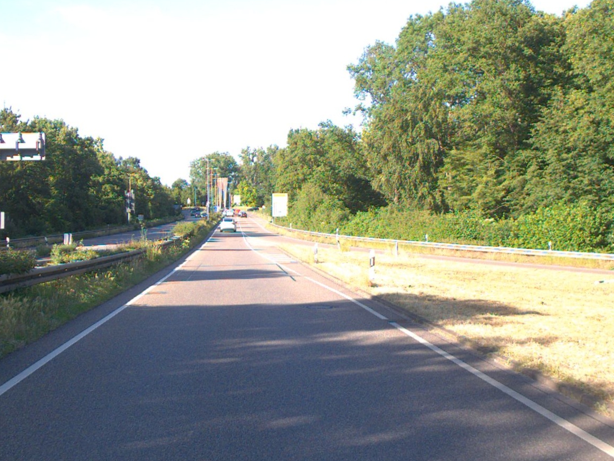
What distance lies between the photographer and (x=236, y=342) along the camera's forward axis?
11.8m

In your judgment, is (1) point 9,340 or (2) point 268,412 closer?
(2) point 268,412

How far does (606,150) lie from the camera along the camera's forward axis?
6346cm

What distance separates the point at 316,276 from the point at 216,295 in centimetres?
914

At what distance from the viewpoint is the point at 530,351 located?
1067 centimetres

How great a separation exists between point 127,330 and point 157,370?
382 centimetres

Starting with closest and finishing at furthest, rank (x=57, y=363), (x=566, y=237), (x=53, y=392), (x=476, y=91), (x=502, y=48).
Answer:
(x=53, y=392) → (x=57, y=363) → (x=566, y=237) → (x=502, y=48) → (x=476, y=91)

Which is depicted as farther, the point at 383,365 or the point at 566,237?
the point at 566,237

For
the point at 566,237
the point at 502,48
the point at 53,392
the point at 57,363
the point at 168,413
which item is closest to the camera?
the point at 168,413

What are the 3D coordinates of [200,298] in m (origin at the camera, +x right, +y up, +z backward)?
(-2.42, -1.48, -19.23)

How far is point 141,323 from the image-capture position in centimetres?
1396

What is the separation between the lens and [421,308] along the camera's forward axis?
1654 cm

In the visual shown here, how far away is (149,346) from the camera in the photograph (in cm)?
1131

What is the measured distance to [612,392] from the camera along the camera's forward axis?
817cm

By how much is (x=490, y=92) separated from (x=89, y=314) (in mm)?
61964

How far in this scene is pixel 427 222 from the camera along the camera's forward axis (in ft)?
213

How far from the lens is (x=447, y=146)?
7792cm

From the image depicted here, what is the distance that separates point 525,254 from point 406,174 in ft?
80.8

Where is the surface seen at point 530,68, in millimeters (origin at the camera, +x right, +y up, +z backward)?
(19621, 13596, -76239)

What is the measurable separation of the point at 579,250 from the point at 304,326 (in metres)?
39.0

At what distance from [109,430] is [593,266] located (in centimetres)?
4422

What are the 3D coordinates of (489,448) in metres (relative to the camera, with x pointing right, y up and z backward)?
(1.32, -1.51, -6.30)

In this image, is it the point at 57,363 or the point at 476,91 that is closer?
the point at 57,363
